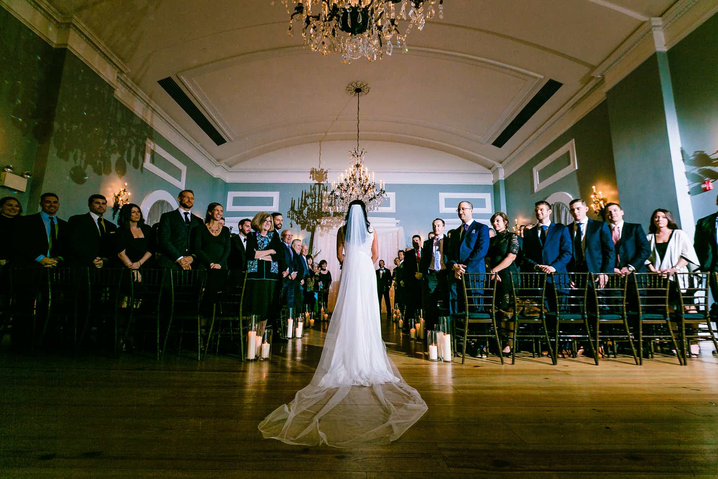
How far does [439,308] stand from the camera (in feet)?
12.9

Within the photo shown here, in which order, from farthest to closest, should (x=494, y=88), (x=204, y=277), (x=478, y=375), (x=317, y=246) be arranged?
1. (x=317, y=246)
2. (x=494, y=88)
3. (x=204, y=277)
4. (x=478, y=375)

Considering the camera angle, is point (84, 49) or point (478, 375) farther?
point (84, 49)

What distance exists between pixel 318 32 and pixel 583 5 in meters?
4.07

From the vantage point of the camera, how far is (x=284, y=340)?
13.6 ft

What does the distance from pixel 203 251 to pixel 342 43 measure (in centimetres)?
303

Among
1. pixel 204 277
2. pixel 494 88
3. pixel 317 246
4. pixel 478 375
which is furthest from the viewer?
pixel 317 246

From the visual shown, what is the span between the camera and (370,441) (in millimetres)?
1287

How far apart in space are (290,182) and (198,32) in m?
4.97

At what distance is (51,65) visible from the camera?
508 centimetres

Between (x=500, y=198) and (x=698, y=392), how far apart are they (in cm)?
843

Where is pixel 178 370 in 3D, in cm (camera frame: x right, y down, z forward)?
(-131, 95, 245)

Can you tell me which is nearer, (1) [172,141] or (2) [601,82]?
(2) [601,82]

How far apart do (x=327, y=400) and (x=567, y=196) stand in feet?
23.6

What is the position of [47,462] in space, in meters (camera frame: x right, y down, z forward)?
(-1.00, 0.72, 1.08)

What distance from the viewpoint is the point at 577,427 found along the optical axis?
144 cm

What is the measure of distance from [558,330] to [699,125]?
370cm

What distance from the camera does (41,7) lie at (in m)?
4.79

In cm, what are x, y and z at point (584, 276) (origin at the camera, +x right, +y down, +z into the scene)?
(215, 35, 322)

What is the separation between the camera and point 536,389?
209 cm

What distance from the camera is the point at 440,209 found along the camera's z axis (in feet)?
33.4

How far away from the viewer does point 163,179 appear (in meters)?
7.79

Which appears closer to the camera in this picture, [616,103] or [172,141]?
[616,103]
